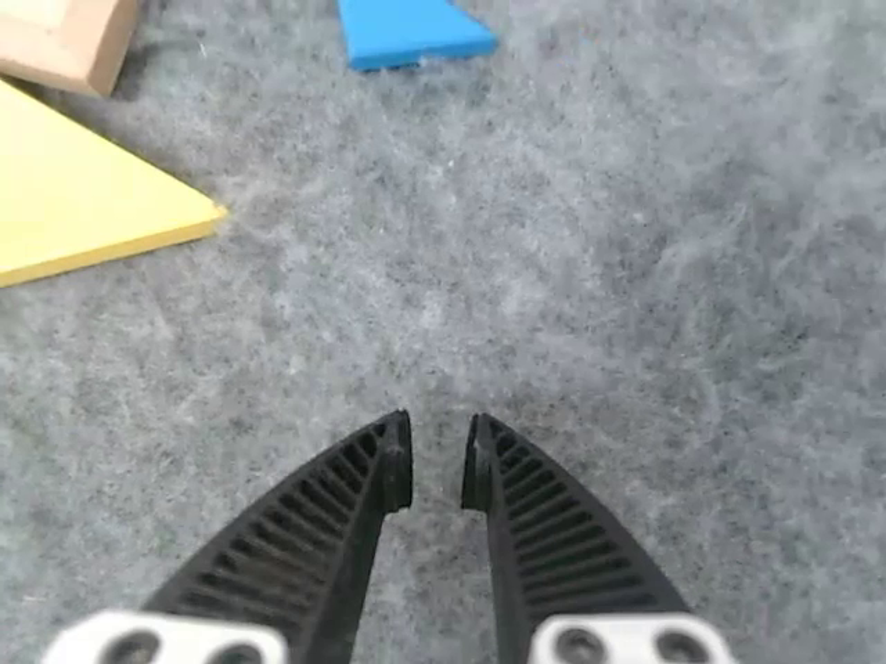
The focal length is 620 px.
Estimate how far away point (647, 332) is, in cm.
14.5
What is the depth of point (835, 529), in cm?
14.1
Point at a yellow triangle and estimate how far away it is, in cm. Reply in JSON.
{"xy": [76, 194], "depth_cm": 13.4}
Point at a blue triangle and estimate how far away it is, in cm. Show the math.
Location: (409, 31)
Endpoints: (344, 35), (494, 35)
Apparent span = 494 − 344 = 150 px
Physical span ≈ 3.4 cm
Distance from the camera = focal length × physical span ÷ apparent span = 620 × 3.4 ÷ 150 = 14.1 cm
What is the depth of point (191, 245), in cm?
14.0
